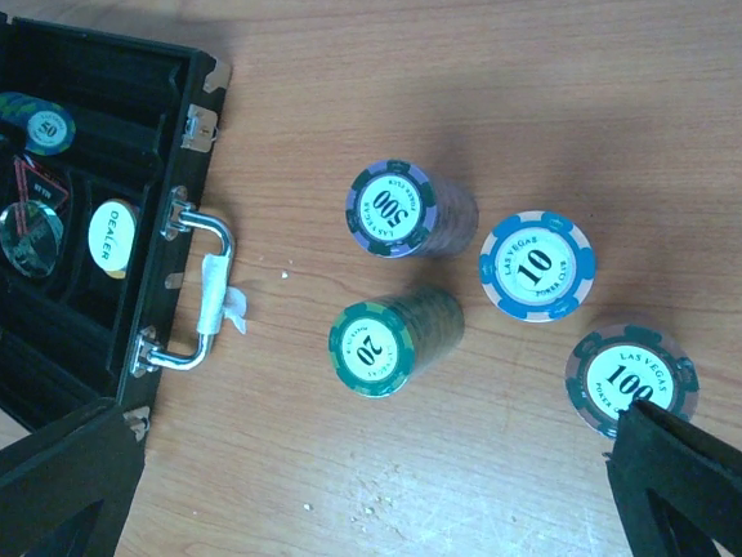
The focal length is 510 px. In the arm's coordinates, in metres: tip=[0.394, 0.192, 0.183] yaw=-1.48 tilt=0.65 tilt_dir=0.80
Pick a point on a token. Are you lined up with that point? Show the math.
Token: pixel (536, 267)
Spot straight below the gripper: (529, 326)
Gap right in the image ≈ 0.014 m
Gap up in the image ≈ 0.030 m
Image right, in the arm's axes = (cos(yaw), sin(yaw)) = (cos(-1.48), sin(-1.48)) = (0.091, -0.996)
Image up, in the arm's axes = (-sin(yaw), cos(yaw)) = (0.996, 0.091)
Move = gap right × image right + gap up × image up = 0.014 × (0.091, -0.996) + 0.030 × (0.996, 0.091) = (0.031, -0.011) m
Target = tip + move = (0.394, 0.192) + (0.031, -0.011) = (0.425, 0.181) m
Length of the move = √(0.031² + (-0.011)²) = 0.033 m
Lined up (within 0.02 m)? 0.033 ≥ 0.02, so no
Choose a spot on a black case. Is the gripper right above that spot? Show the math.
Black case: pixel (49, 347)
Spot straight below the gripper: (529, 326)
Gap right in the image ≈ -0.352 m
Gap up in the image ≈ -0.035 m
Image right, in the arm's axes = (cos(yaw), sin(yaw)) = (cos(-1.48), sin(-1.48)) = (0.091, -0.996)
Image up, in the arm's axes = (-sin(yaw), cos(yaw)) = (0.996, 0.091)
Move = gap right × image right + gap up × image up = -0.352 × (0.091, -0.996) + (-0.035) × (0.996, 0.091) = (-0.067, 0.347) m
Target = tip + move = (0.394, 0.192) + (-0.067, 0.347) = (0.327, 0.539) m
Length of the move = √((-0.067)² + 0.347²) = 0.353 m
Lined up (within 0.02 m)? 0.353 ≥ 0.02, so no
